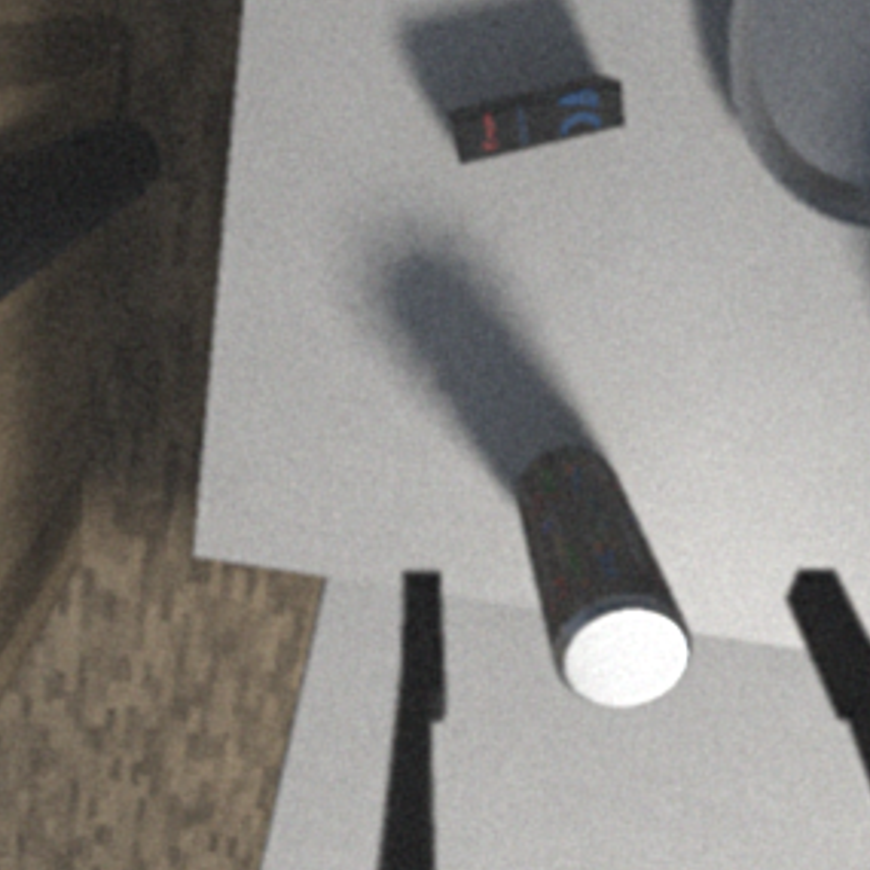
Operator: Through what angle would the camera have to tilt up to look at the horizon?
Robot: About 64°.
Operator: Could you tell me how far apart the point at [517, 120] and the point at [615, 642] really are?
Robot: About 19.9 cm.
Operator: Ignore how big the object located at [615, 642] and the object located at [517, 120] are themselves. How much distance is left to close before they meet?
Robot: About 14.6 cm.
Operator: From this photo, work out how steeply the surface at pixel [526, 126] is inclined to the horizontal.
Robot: About 0°.
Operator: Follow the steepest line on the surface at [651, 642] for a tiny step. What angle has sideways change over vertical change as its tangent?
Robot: About 90°.
